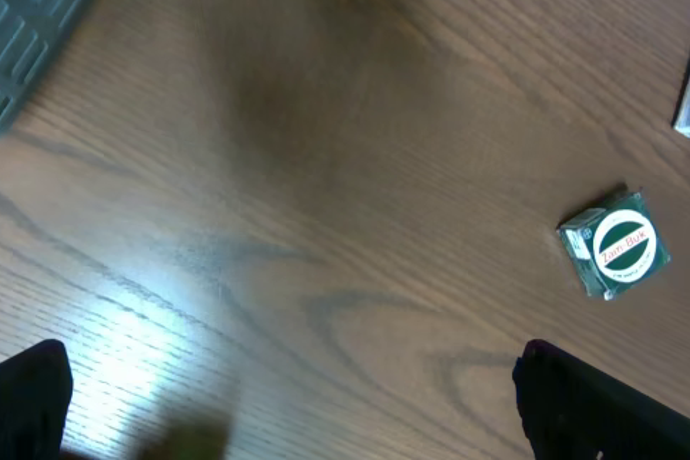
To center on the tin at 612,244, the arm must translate right.
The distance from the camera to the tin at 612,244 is 35.1 centimetres.
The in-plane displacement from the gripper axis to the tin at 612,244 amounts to 24.8 centimetres right and 11.0 centimetres down.
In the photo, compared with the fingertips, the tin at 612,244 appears higher.
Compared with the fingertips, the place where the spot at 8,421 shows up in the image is lower.
